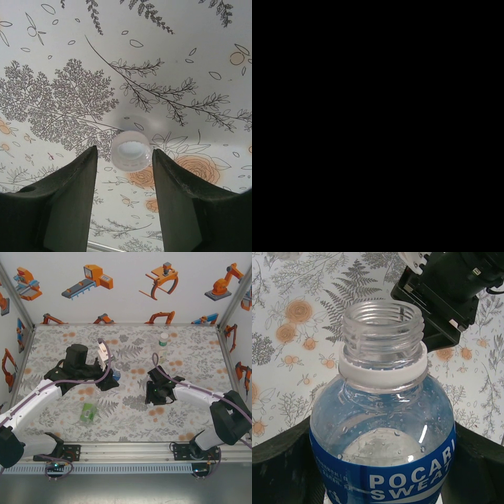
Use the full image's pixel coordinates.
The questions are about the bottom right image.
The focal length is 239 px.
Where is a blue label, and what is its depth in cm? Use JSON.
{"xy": [382, 486], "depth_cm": 9.4}
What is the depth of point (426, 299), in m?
0.260
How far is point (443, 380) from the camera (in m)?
0.377
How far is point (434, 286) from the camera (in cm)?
25.2
